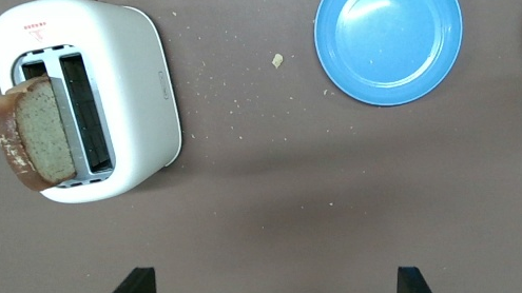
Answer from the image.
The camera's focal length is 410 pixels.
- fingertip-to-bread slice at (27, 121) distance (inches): 13.3
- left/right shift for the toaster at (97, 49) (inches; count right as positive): -8.1
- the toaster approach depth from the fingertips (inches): 10.6
